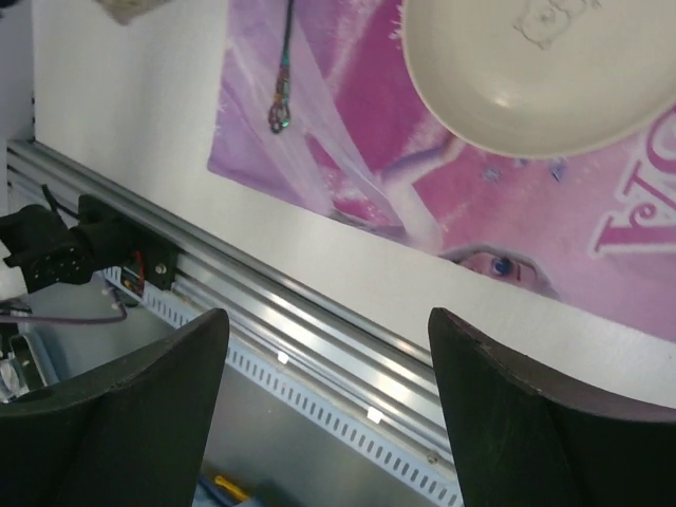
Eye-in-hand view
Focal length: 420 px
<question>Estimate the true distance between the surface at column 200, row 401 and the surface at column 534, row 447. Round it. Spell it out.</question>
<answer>Nine centimetres</answer>
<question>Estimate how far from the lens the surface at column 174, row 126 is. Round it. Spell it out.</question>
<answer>Forty-eight centimetres</answer>
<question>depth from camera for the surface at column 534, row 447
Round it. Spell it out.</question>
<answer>Seven centimetres</answer>
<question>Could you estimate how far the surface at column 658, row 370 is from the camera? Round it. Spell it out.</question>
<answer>Thirty centimetres</answer>
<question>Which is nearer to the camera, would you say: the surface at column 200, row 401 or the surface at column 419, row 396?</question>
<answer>The surface at column 200, row 401</answer>
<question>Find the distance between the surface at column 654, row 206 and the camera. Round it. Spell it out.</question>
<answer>Twenty-eight centimetres</answer>
